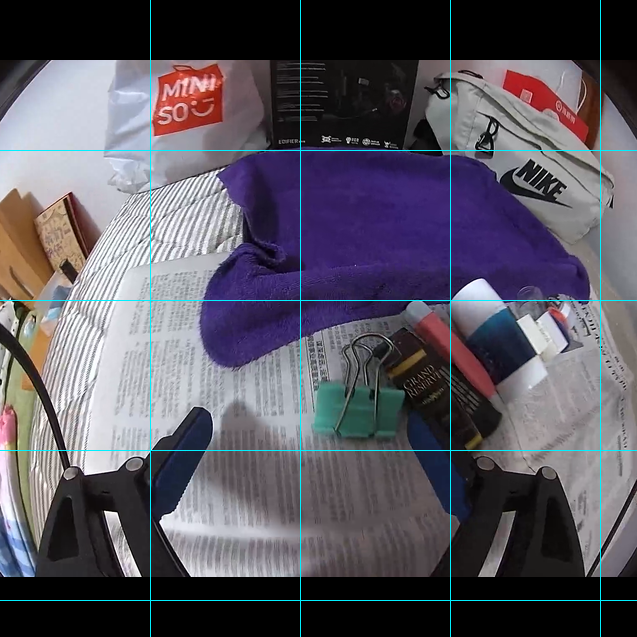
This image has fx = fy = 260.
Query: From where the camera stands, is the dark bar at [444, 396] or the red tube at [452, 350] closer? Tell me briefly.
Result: The dark bar.
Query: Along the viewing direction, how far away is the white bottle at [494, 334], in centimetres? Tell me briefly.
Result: I'd say 12.3 centimeters.
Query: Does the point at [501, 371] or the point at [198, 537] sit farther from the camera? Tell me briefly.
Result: The point at [501, 371] is deeper.
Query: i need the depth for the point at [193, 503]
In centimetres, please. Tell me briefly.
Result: The camera is 9.1 centimeters from the point at [193, 503].
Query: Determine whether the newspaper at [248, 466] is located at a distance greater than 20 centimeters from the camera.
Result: No.
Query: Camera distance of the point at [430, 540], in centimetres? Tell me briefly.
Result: Its depth is about 8.0 centimeters.
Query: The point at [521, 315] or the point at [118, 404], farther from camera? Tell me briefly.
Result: My answer is the point at [521, 315].
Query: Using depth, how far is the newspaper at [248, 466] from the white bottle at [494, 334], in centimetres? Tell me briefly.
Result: I'd say 15.1 centimeters.
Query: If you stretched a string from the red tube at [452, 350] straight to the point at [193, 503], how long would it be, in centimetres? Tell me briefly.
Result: Somewhere around 16.4 centimeters.
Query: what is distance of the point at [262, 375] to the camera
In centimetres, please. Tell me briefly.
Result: Around 13.6 centimeters.
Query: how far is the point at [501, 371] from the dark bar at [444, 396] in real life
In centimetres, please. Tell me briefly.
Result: 4.2 centimeters
